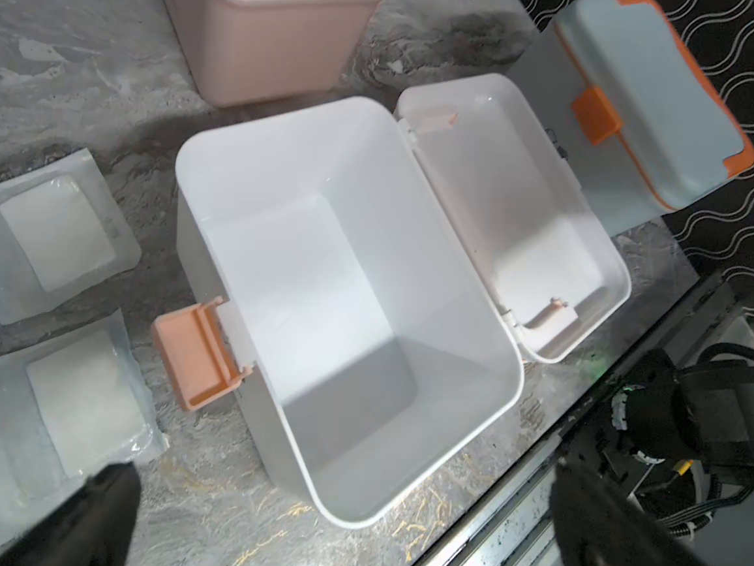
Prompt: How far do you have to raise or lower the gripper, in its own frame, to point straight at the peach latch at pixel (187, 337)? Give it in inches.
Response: Down by 1.8 inches.

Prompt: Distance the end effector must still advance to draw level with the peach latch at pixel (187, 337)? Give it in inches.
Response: 4.4 inches.

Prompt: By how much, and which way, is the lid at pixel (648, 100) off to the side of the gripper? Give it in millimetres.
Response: Right by 274 millimetres.

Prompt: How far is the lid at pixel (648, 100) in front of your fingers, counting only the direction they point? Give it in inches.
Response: 13.9 inches.

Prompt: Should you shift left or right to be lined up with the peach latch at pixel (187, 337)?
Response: Left.

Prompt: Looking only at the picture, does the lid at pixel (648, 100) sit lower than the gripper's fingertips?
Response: No.

